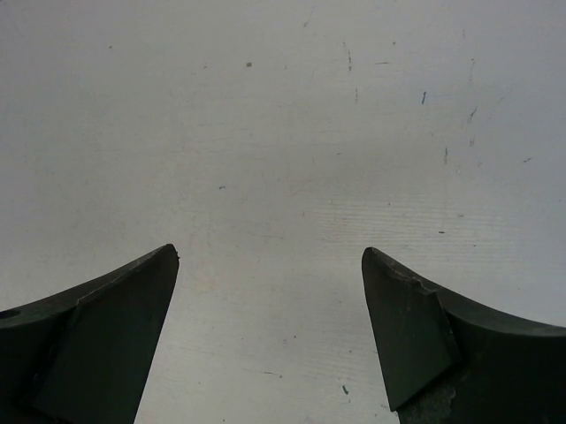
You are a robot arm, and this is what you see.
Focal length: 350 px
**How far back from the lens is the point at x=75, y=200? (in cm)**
Roughly 44 centimetres.

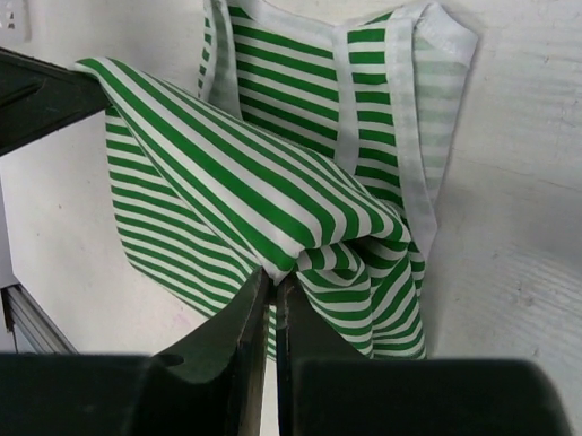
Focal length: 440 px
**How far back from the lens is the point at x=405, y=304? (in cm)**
Roughly 19 centimetres.

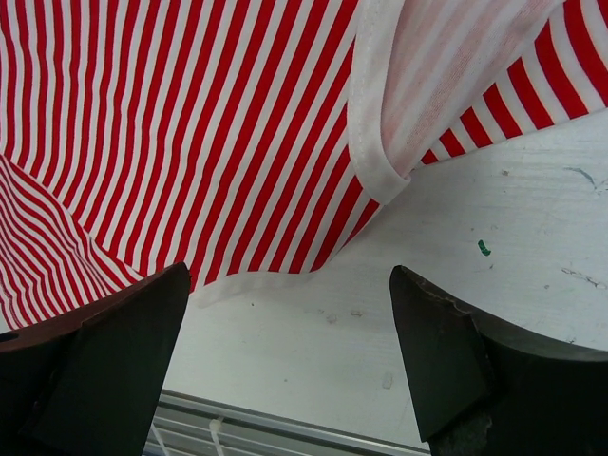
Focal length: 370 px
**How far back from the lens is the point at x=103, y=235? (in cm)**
Roughly 22 centimetres.

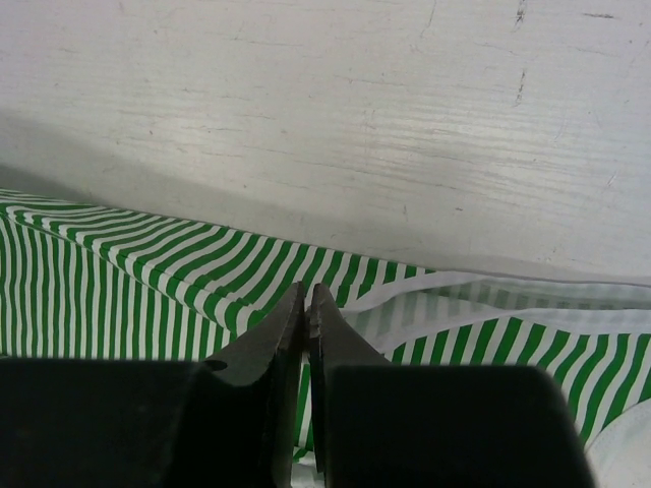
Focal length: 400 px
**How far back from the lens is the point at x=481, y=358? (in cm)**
Roughly 20 centimetres.

